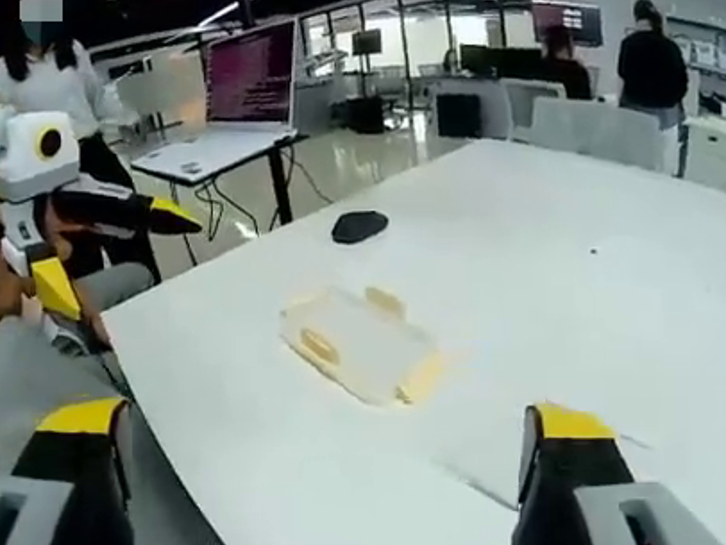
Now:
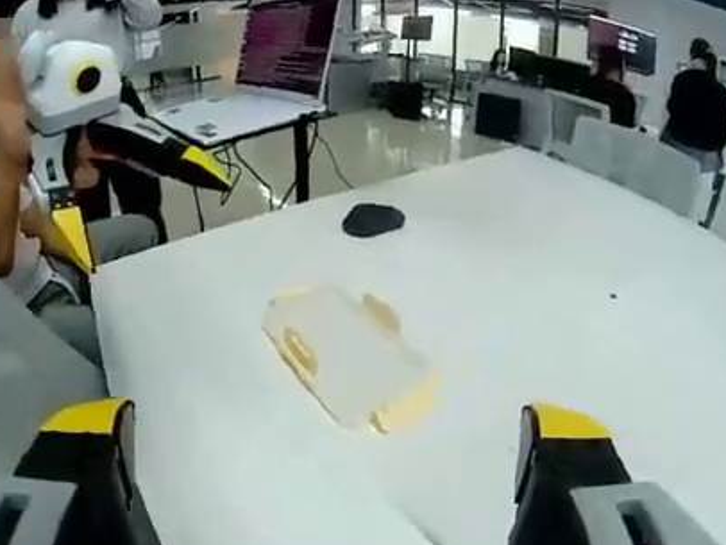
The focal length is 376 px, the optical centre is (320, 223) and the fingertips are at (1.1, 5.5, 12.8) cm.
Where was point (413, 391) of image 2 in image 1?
[428, 363]
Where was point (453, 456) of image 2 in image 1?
[476, 412]
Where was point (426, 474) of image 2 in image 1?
[456, 431]
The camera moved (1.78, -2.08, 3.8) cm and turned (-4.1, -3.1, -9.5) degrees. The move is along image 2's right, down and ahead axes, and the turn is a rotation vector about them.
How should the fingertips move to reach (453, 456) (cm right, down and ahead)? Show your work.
Same point in image 1: (476, 412)
Lens distortion: too large to triangulate
Estimated depth: about 25.0 cm
Right of the camera: about 10.8 cm
Down from the camera: about 19.0 cm
Offset = (right, down, depth) - fingertips = (10.8, 19.0, 25.0) - (1.1, 5.5, 12.8) = (9.7, 13.5, 12.2) cm
Between the fingers? no
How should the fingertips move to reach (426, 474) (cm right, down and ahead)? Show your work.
Same point in image 1: (456, 431)
Lens distortion: too large to triangulate
Estimated depth: about 23.8 cm
Right of the camera: about 8.3 cm
Down from the camera: about 19.6 cm
Offset = (right, down, depth) - fingertips = (8.3, 19.6, 23.8) - (1.1, 5.5, 12.8) = (7.2, 14.1, 11.0) cm
Between the fingers? no
